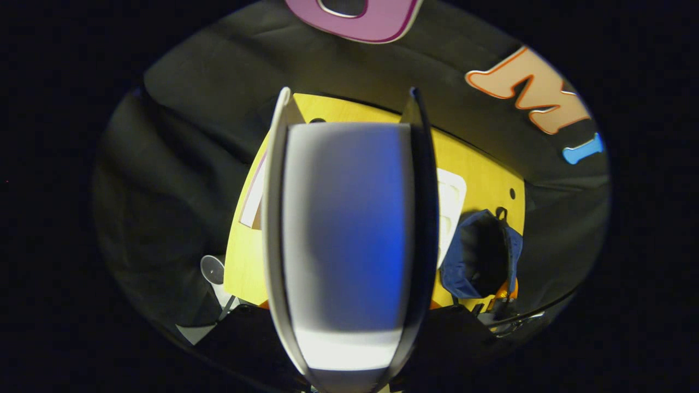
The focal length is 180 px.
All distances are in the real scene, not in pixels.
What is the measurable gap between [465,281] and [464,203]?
0.294 metres

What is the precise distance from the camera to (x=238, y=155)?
2.007 ft

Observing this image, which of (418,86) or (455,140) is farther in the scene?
(455,140)

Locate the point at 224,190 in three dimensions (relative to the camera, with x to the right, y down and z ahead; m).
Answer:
(-0.575, -0.057, 0.647)

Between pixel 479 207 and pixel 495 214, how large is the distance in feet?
0.355

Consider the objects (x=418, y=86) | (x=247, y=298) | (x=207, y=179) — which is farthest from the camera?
(x=207, y=179)

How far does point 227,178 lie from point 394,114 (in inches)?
28.70

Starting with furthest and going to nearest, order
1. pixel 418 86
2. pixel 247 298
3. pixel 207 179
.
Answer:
pixel 207 179 → pixel 247 298 → pixel 418 86

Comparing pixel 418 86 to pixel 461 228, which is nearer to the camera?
pixel 418 86

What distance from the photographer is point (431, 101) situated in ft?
1.074

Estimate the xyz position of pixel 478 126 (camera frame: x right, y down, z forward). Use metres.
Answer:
(0.354, -0.235, 0.345)

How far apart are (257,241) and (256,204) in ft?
0.912

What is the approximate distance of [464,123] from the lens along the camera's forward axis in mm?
364

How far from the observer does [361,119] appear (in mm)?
485

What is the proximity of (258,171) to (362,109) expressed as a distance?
1.376 ft

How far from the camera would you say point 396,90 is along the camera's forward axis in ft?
1.075

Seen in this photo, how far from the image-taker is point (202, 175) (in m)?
0.497

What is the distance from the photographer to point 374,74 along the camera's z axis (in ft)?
0.931

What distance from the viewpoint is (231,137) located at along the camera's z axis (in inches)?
18.85

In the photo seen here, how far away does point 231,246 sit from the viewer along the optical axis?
40.9 centimetres

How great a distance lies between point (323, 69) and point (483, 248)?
734 mm

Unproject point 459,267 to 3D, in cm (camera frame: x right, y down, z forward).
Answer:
(33.6, 23.2, 42.6)

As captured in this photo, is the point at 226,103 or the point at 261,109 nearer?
the point at 226,103
